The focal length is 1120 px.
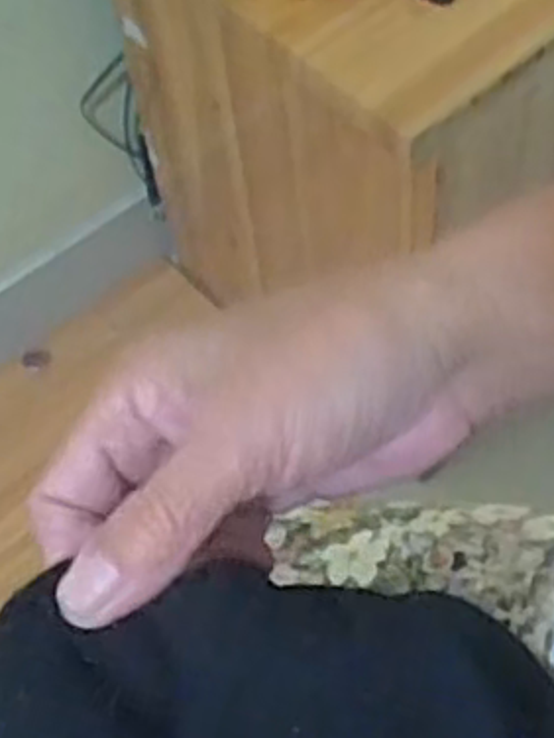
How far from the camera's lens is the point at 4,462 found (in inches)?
46.70

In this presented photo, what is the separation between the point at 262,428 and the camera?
11.23 inches

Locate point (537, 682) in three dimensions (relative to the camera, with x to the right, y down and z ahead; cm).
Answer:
(10.4, 12.4, 44.8)

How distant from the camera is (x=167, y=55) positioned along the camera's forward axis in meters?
0.946

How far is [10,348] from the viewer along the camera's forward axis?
1189 mm

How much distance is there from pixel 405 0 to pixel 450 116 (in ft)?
0.331

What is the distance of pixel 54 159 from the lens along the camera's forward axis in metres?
1.070

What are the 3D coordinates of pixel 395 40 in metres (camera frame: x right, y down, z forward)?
(0.076, -0.213, 0.710)

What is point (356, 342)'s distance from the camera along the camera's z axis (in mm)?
287

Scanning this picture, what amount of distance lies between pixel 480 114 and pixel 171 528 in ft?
1.610

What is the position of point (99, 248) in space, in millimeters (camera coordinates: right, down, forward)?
(-178, -124, 1168)

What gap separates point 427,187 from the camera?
71.3 centimetres

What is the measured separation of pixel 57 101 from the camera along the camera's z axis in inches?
40.50

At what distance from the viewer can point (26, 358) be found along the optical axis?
1.203 metres
